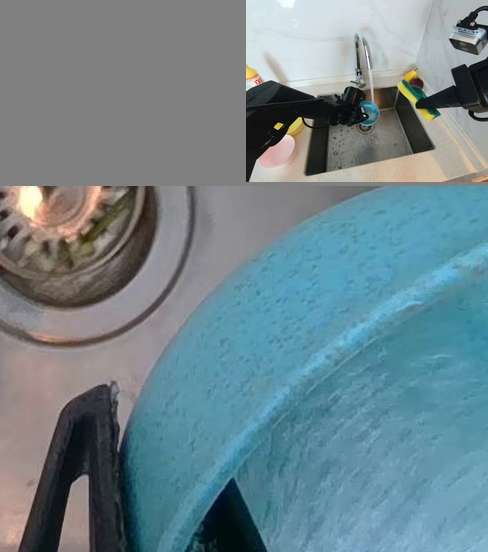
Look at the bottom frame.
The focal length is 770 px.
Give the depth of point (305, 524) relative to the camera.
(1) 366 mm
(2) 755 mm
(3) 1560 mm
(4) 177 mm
(4) 177 mm

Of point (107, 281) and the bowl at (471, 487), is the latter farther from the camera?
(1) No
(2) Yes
(1) No

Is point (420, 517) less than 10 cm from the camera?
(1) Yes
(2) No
(2) No

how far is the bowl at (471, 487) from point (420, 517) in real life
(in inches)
0.5 in

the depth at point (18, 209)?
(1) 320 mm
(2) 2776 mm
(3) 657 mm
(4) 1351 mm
(1) 320 mm

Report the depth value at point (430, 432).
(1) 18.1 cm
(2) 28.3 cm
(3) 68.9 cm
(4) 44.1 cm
(1) 18.1 cm

